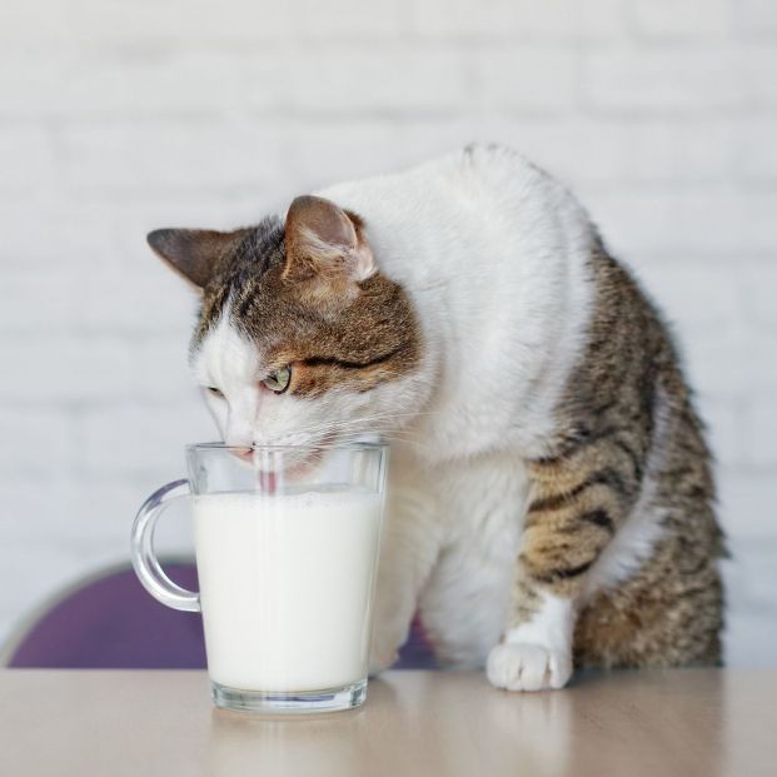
### distance the surface at 469,60 and the cat seen at 478,411
Answer in centimeters.
49.0

### I need to know which of the clear glass mug seen at 279,568 and the cat seen at 478,411 is farther from the camera.
cat

### Quick check: how far is the surface at 641,68 from the clear glass mug seen at 279,568, in centimeters?
69.9

### What depth would a depth sensor at the camera report for the surface at 469,60, in centimeters?
141.1

### Please tell me the depth of the surface at 641,68 as seen from the camera. Answer in centimeters.
140.7

### What's the z-distance of the surface at 317,284 from the camera, in centimeters?
95.0

